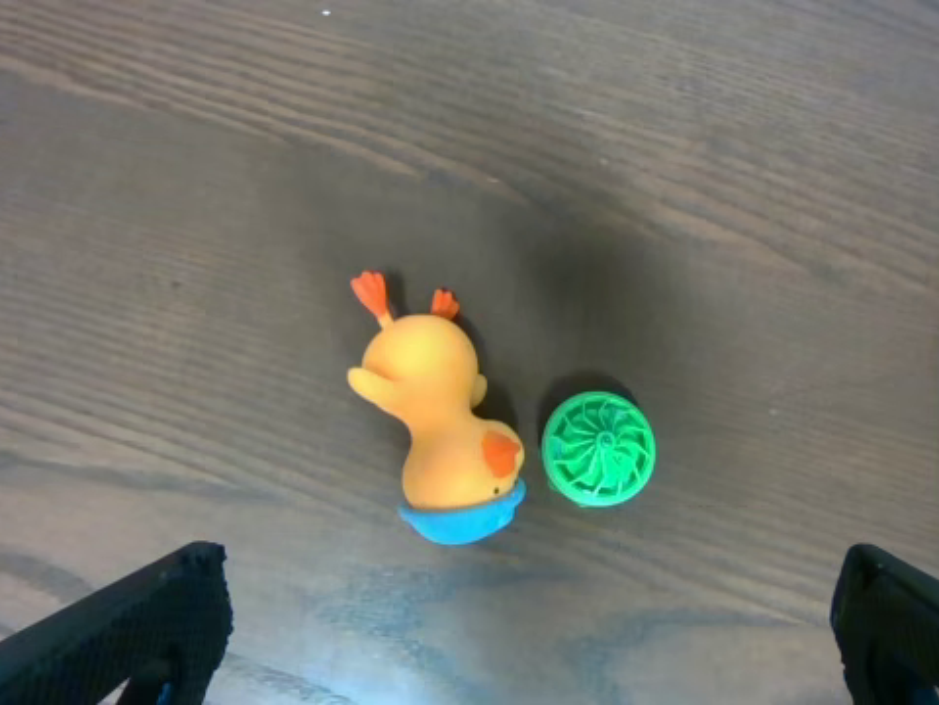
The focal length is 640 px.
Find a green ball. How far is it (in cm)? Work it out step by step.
Pixel: (599, 443)
Edge pixels: (542, 449), (656, 449)
Size in the image = 656 - 542 = 114 px
Actual size: about 5.1 cm
Distance from the camera = focal length * actual size / size in the image = 640 * 5.1 / 114 = 28.6 cm
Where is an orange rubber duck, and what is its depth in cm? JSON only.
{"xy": [421, 380], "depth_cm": 26.8}
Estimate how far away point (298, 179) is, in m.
0.340
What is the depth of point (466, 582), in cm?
28.8
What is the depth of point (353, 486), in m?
0.295
